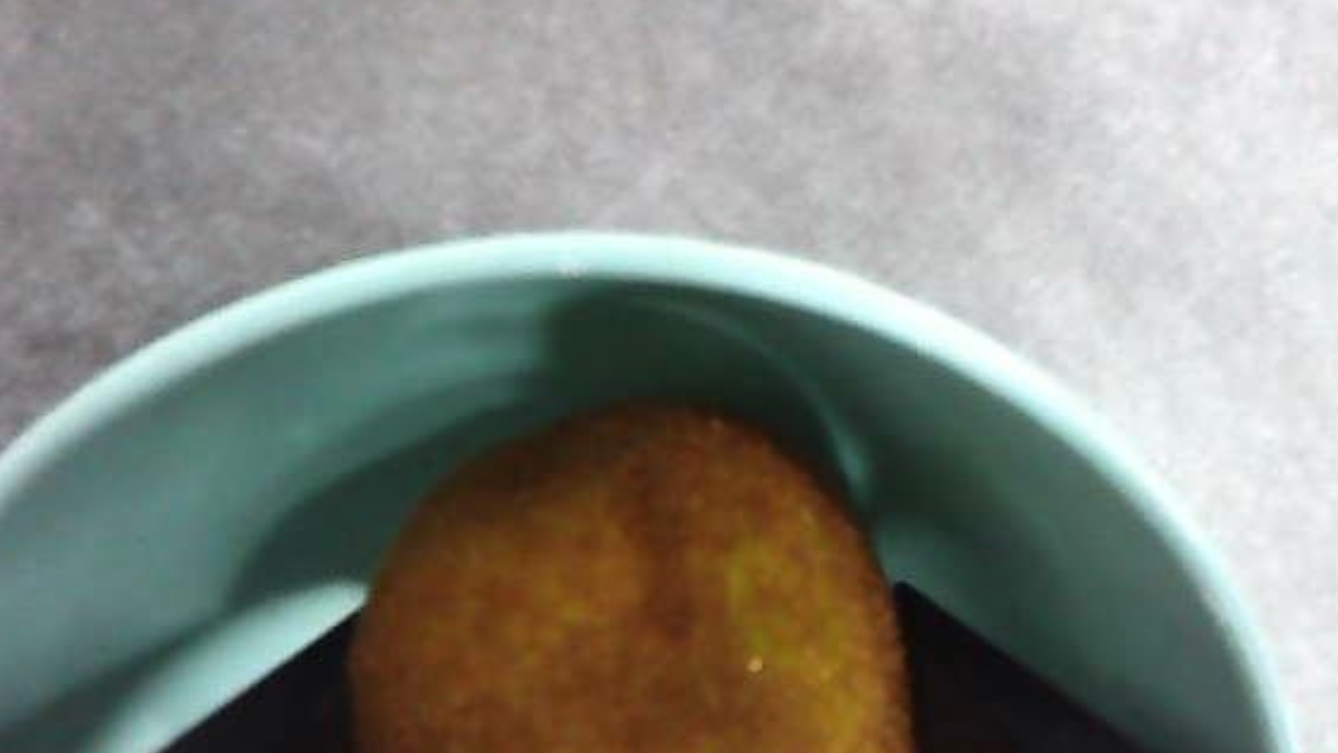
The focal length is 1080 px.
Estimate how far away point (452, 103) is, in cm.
13.0
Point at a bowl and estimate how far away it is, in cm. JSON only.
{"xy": [581, 300], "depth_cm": 10.3}
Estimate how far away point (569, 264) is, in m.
0.077
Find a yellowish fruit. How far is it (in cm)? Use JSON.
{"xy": [631, 670], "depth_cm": 8.7}
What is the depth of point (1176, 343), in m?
0.138
